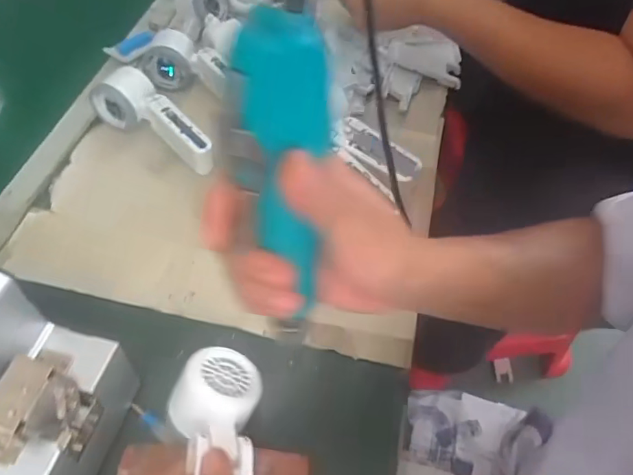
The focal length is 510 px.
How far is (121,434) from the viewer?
40.9 centimetres

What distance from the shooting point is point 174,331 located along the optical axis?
1.500 feet

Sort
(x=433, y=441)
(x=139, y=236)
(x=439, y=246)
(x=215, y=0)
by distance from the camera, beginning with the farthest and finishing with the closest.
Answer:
(x=215, y=0) → (x=433, y=441) → (x=139, y=236) → (x=439, y=246)

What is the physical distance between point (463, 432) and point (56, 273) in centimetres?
45.6

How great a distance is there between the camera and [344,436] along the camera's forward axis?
26.73 inches

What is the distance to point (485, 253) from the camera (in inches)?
13.52

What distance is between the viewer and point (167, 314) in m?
0.470

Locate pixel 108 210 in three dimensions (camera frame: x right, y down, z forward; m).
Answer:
(-0.216, -0.028, 0.536)

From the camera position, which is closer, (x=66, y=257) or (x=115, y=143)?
(x=66, y=257)

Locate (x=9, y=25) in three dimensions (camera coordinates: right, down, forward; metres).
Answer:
(-0.943, -0.650, 1.580)

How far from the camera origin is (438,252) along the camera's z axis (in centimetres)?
31.1

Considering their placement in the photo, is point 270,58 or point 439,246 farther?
point 439,246

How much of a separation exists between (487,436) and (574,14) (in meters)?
0.666

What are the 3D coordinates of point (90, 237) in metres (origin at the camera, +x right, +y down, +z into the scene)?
(-0.225, 0.000, 0.511)

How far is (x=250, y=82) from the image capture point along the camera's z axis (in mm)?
192

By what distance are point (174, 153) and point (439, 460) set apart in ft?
1.480

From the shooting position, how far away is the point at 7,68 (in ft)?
5.568

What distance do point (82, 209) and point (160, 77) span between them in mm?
217

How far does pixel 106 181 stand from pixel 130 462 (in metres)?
0.314

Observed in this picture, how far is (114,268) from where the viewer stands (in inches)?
19.46

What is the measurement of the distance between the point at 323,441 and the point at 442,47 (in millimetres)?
557

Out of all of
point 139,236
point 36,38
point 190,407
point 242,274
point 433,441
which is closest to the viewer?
point 242,274
